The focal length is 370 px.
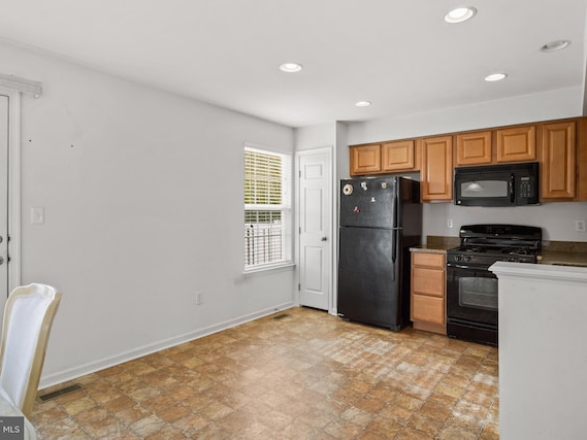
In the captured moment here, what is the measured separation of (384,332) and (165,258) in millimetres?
2339

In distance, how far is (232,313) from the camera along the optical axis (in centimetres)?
401

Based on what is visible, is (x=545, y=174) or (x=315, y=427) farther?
(x=545, y=174)

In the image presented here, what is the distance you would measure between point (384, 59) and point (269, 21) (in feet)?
3.18

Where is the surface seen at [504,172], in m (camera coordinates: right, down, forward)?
(2.06, -0.46, 3.67)

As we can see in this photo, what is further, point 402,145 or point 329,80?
point 402,145

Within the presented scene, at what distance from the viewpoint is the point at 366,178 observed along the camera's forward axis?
4096 mm

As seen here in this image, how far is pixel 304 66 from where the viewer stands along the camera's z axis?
283cm

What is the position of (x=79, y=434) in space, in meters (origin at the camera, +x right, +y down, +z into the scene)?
(-1.18, 1.19, 2.02)

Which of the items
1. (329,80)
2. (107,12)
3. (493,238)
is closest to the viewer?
(107,12)

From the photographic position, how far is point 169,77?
3.02 m

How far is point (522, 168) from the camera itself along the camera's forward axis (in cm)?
359

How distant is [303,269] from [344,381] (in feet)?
7.07

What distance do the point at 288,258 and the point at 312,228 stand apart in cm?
52

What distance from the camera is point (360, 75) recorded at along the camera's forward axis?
303 centimetres

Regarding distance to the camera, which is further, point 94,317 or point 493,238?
point 493,238

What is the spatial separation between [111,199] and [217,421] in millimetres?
1868

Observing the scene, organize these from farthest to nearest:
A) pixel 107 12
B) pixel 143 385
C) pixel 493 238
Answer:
pixel 493 238 → pixel 143 385 → pixel 107 12

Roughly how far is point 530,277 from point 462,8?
4.85ft

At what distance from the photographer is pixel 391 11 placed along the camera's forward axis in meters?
2.10

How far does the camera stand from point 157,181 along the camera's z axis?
3.26 metres

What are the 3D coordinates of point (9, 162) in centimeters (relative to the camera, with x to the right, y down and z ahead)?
(-190, -39, 242)

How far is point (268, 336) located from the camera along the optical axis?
3.69 meters
